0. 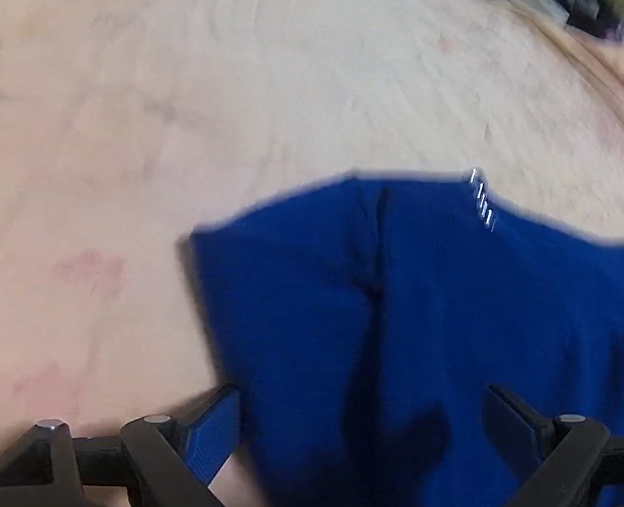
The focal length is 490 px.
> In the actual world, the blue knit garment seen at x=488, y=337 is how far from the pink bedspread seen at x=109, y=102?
Approximately 7.5 inches.
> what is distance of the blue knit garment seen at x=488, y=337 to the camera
Approximately 7.5 inches.
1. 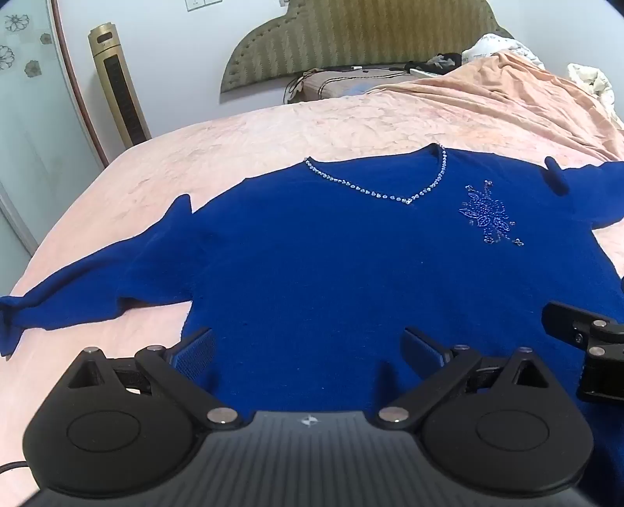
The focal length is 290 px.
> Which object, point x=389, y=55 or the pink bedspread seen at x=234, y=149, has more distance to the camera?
Point x=389, y=55.
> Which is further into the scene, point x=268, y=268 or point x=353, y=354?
Point x=268, y=268.
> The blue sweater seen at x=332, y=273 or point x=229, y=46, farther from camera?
Point x=229, y=46.
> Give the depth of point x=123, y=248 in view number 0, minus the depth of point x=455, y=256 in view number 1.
-2.8 inches.
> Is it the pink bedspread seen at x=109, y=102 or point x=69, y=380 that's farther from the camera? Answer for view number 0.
The pink bedspread seen at x=109, y=102.
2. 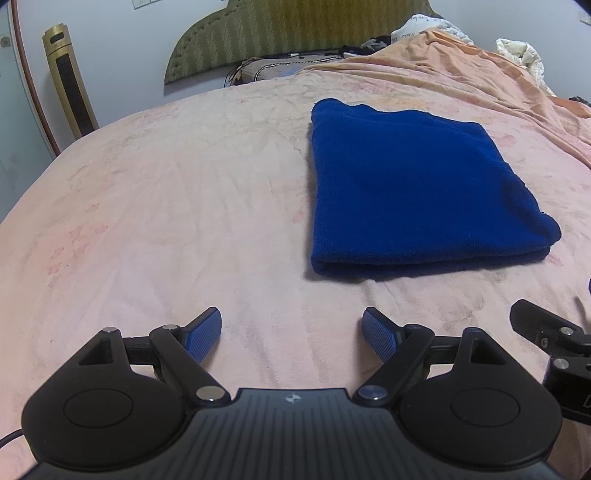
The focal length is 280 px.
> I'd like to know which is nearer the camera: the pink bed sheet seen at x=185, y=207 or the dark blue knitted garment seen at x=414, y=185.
The dark blue knitted garment.
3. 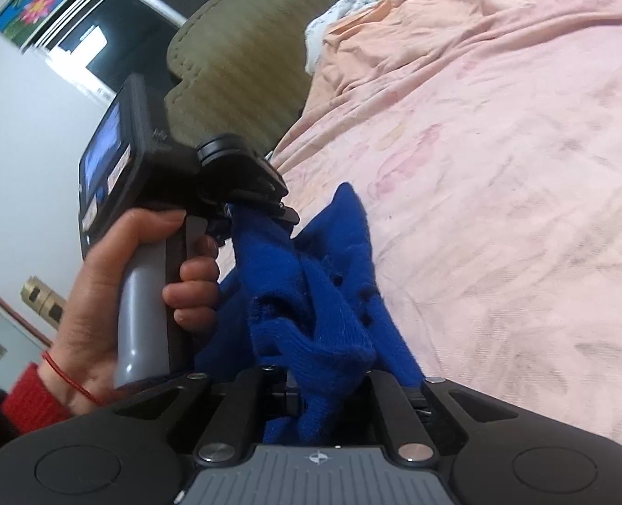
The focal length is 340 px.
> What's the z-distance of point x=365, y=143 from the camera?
Approximately 14.1 inches.
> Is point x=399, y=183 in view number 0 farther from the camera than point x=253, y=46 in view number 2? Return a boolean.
False
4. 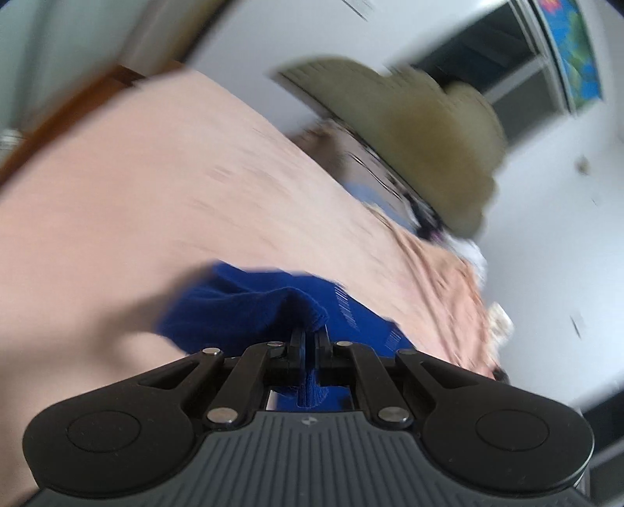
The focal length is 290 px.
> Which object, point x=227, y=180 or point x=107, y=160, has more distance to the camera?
Point x=227, y=180.
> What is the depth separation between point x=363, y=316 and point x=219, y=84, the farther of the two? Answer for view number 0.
Approximately 2.3 inches.
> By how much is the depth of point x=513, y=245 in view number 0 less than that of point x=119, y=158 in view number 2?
5.7 inches.
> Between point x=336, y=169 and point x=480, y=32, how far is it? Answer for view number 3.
Approximately 9.3 inches.
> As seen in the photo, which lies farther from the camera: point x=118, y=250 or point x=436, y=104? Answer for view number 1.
Point x=436, y=104.
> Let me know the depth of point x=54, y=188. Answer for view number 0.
Approximately 6.3 inches.
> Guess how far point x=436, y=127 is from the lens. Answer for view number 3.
Approximately 9.8 inches.
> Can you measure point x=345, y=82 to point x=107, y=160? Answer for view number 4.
Approximately 49.7 inches.
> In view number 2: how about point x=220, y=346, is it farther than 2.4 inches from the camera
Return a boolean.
True
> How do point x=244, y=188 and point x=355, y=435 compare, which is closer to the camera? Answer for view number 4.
Point x=355, y=435.
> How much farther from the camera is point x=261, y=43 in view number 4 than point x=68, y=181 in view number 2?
27.0 inches.
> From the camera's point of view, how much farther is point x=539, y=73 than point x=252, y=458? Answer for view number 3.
Approximately 4.8 inches.
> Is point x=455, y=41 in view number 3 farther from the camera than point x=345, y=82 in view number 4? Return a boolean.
False
